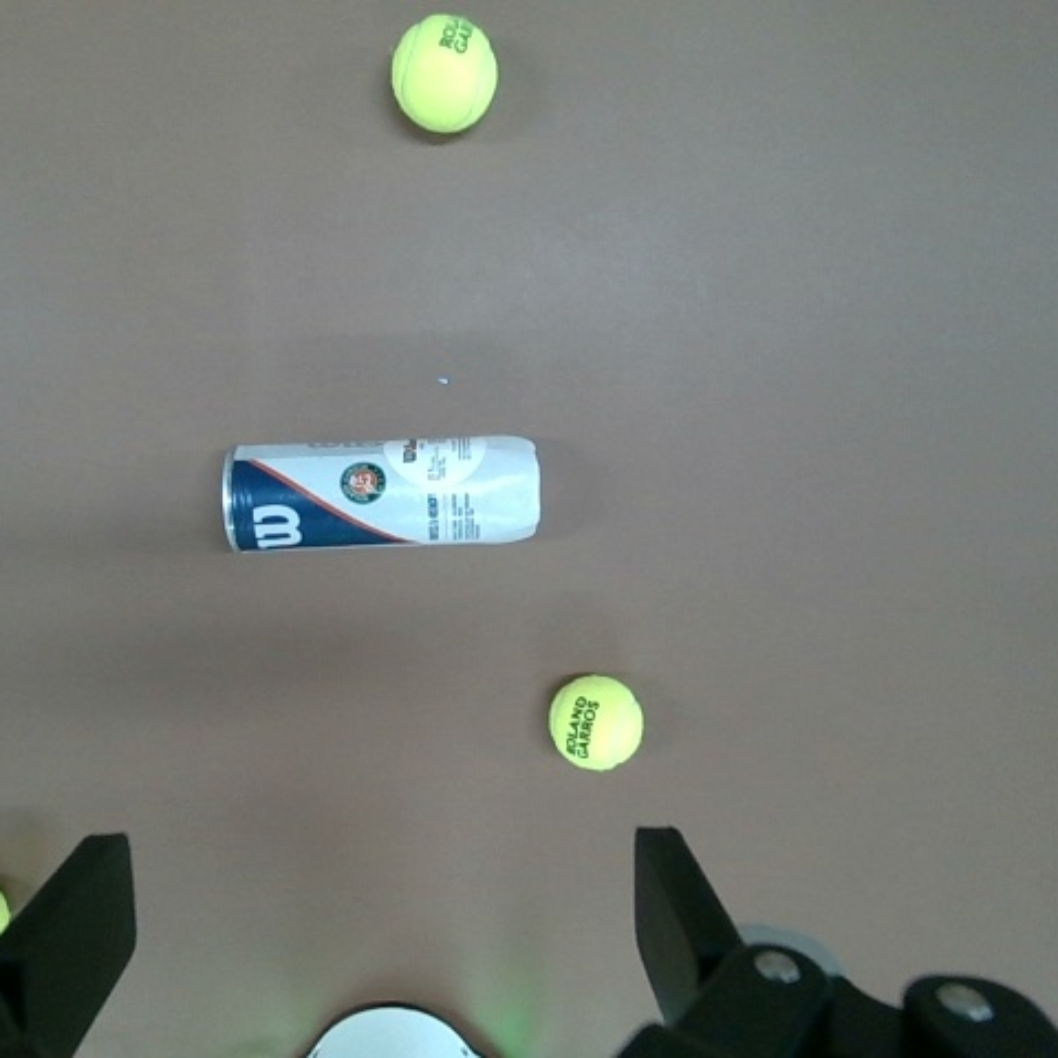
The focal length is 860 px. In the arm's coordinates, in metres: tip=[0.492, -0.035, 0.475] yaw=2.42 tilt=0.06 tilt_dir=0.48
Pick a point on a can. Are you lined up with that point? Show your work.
Can: at (419, 490)
Spot straight below the gripper: (431, 518)
Offset right in the image: about -0.007 m
Offset up in the image: about 0.019 m
Image right, in the arm's axes = (cos(yaw), sin(yaw)) = (cos(2.42), sin(2.42)) = (-0.751, 0.661)
Image up, in the arm's axes = (-sin(yaw), cos(yaw)) = (-0.661, -0.751)
Move = offset right * image right + offset up * image up = -0.007 * (-0.751, 0.661) + 0.019 * (-0.661, -0.751) = (-0.007, -0.019) m
Target = tip + move = (0.492, -0.035) + (-0.007, -0.019) = (0.485, -0.054) m
Length of the move = sqrt((-0.007)^2 + (-0.019)^2) = 0.02025 m
Lined up (within 0.02 m)? 0.02025 >= 0.02, so no
